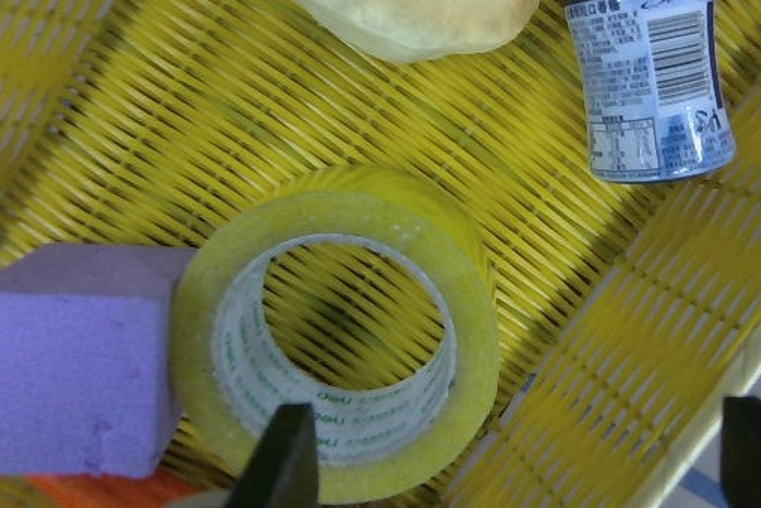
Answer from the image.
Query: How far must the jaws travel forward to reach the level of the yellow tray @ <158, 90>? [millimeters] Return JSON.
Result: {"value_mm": 108}
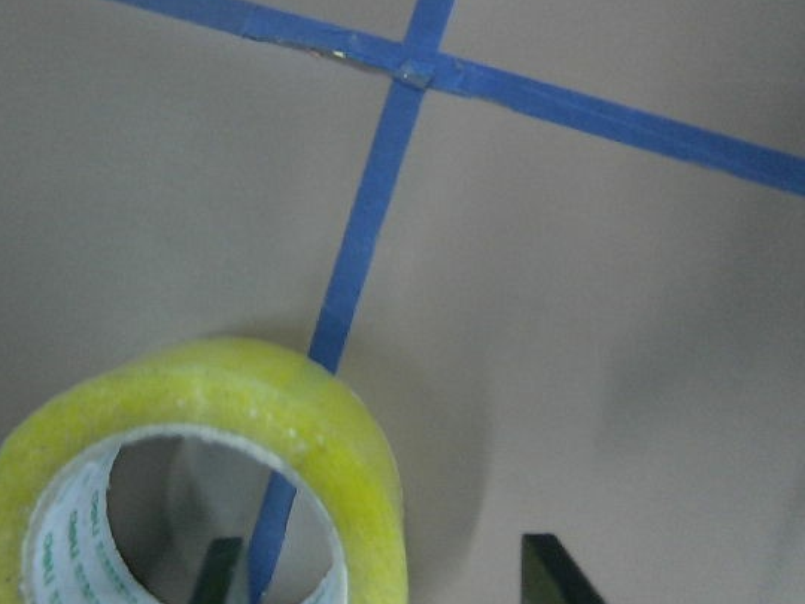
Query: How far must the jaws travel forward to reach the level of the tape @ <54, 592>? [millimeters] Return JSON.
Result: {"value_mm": 22}
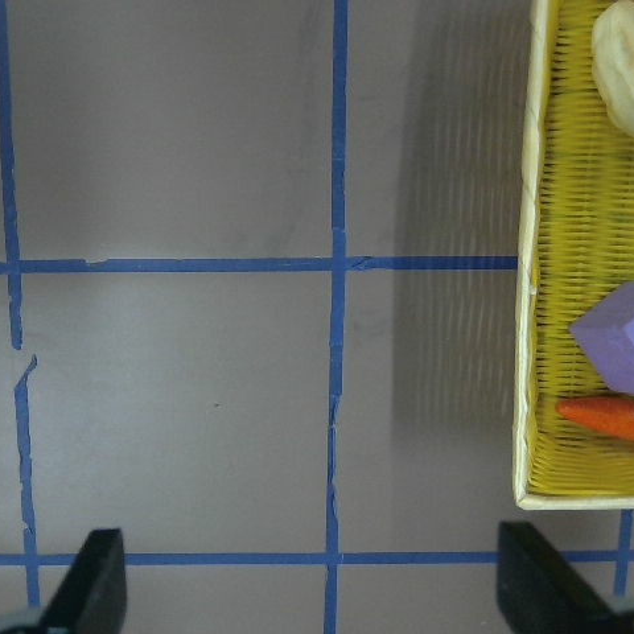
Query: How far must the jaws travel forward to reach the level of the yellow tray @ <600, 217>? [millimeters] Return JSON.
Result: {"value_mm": 300}
